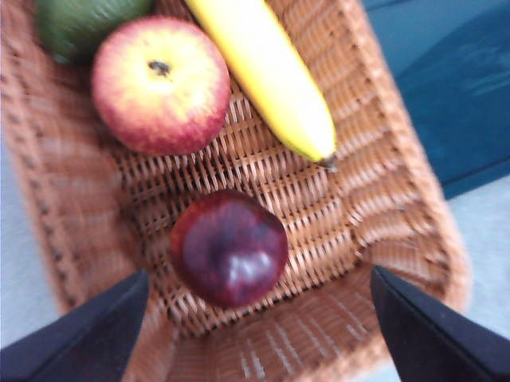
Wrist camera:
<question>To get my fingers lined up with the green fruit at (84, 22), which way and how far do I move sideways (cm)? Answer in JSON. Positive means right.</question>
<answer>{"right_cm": -9.5}</answer>
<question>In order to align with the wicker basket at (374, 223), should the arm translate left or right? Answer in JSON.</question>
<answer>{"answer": "right"}</answer>
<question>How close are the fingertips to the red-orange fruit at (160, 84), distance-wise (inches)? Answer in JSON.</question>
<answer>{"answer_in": 4.2}</answer>
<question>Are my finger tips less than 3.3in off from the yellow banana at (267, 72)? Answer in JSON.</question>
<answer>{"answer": false}</answer>
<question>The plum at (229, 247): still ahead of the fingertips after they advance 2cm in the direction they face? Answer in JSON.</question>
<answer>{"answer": true}</answer>
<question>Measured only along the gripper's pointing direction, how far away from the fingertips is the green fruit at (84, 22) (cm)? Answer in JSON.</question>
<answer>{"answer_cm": 10.8}</answer>
